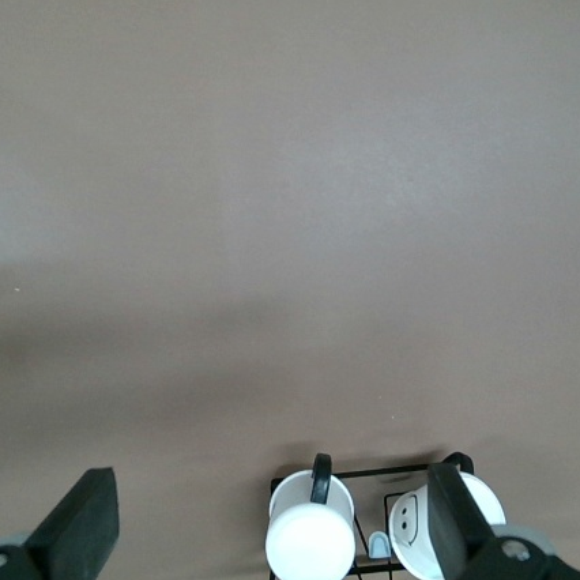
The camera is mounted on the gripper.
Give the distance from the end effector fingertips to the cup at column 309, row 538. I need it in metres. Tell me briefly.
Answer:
That's about 0.386 m.
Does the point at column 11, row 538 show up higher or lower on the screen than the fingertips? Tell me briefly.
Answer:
The point at column 11, row 538 is lower in the shot.
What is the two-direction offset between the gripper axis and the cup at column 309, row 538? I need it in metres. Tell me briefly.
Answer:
Go 0.015 m right and 0.223 m down.
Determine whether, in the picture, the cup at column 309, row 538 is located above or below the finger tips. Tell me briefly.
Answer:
In the picture, the cup at column 309, row 538 is below the finger tips.
